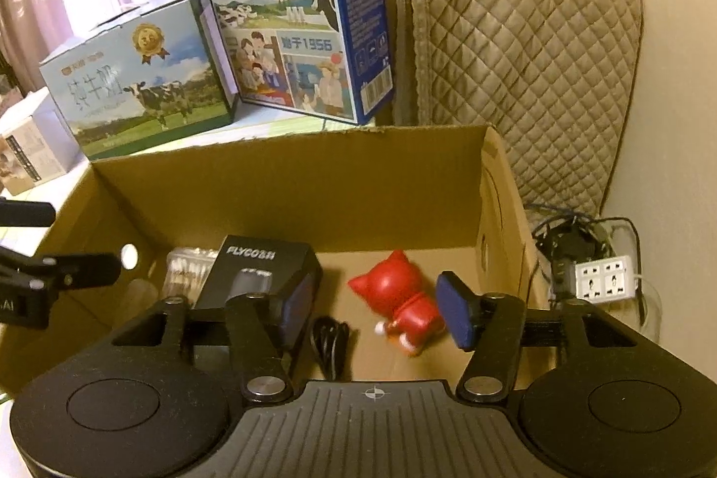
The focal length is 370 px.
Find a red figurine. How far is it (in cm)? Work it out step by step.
Position in the image: (390, 289)
Endpoints: (376, 264), (422, 346)
Size in pixels = sqrt((422 - 376)^2 + (346 - 264)^2) = 94 px
Actual size ≈ 6.8 cm
Depth = focal length * actual size / size in pixels = 370 * 6.8 / 94 = 26.8 cm
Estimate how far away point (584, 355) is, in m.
0.061
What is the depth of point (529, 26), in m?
0.470
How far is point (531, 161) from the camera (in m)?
0.622
